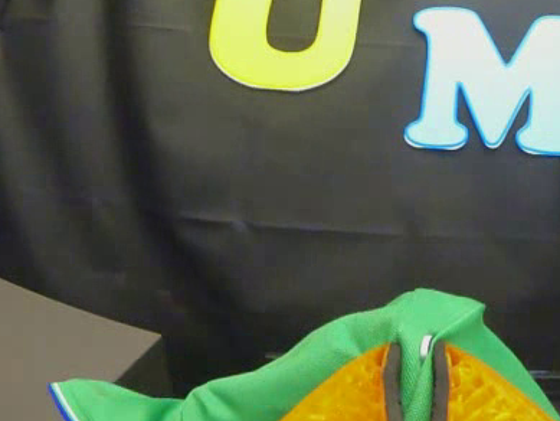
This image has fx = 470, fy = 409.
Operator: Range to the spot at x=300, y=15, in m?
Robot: 0.804 metres or so.
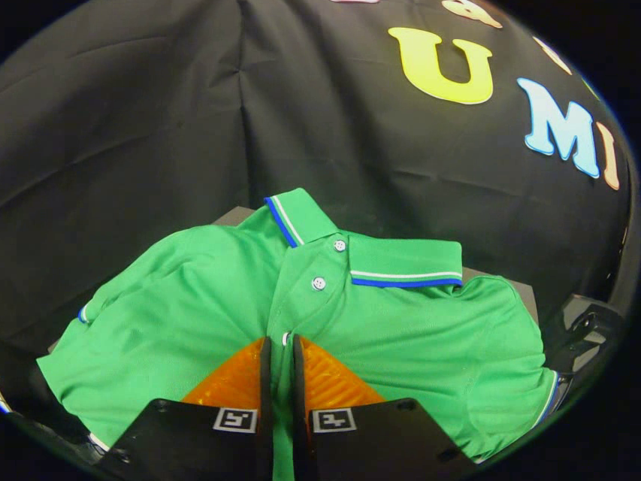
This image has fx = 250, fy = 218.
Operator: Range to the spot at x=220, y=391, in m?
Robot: 0.078 metres or so.
